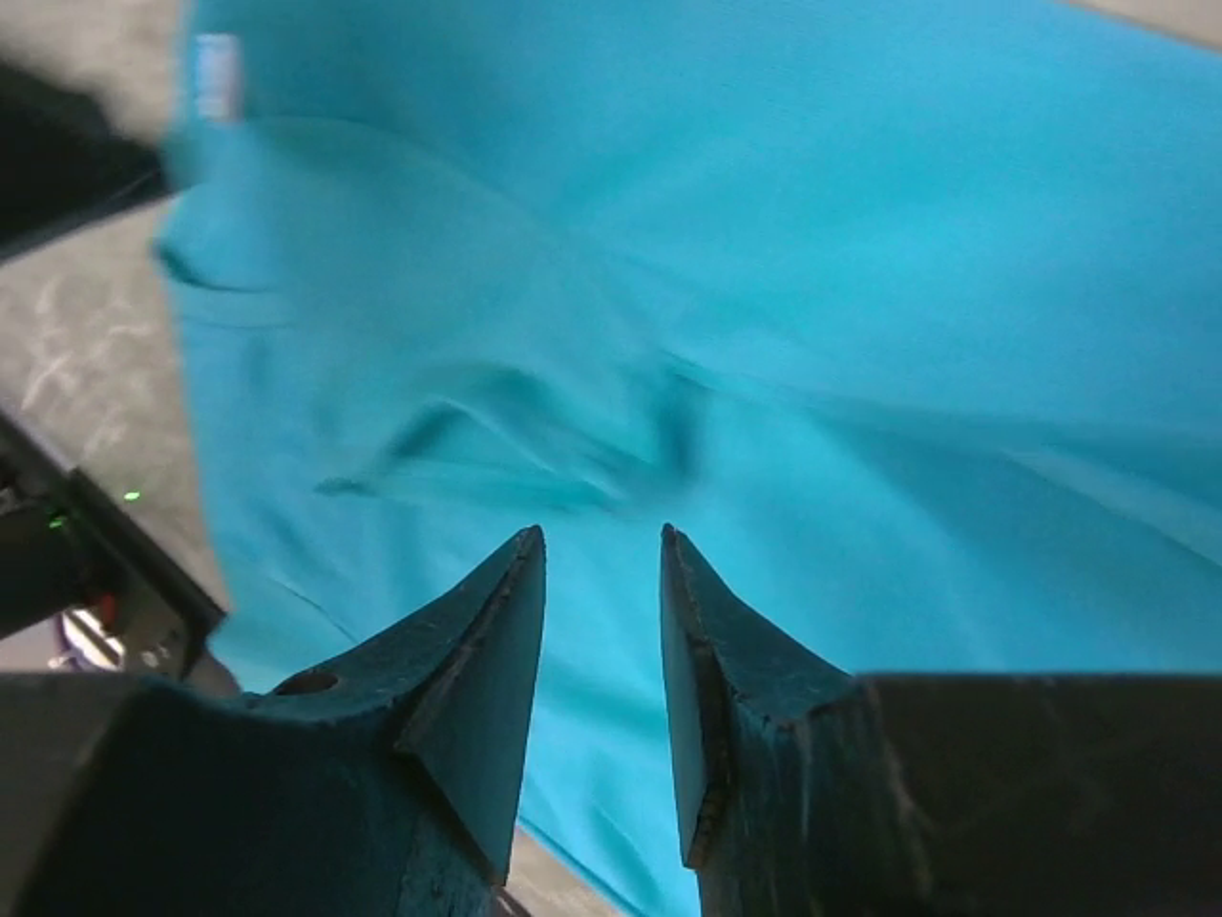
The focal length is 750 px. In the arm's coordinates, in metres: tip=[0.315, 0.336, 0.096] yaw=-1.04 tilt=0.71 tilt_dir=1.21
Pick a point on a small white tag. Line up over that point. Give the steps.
Small white tag: pixel (218, 52)
Going straight down, the gripper lands at: (744, 436)
Error right in the picture ≈ -0.197 m
Error up in the picture ≈ 0.113 m
Picture right, in the arm's axes = (cos(yaw), sin(yaw)) = (cos(-1.04), sin(-1.04)) = (0.506, -0.862)
Picture up, in the arm's axes = (-sin(yaw), cos(yaw)) = (0.862, 0.506)
Move = error right * picture right + error up * picture up = -0.197 * (0.506, -0.862) + 0.113 * (0.862, 0.506) = (-0.002, 0.227) m
Target = tip + move = (0.315, 0.336) + (-0.002, 0.227) = (0.313, 0.563) m
Distance to move = sqrt((-0.002)^2 + 0.227^2) = 0.227 m
Lined up before moving (within 0.02 m)? 0.227 >= 0.02, so no
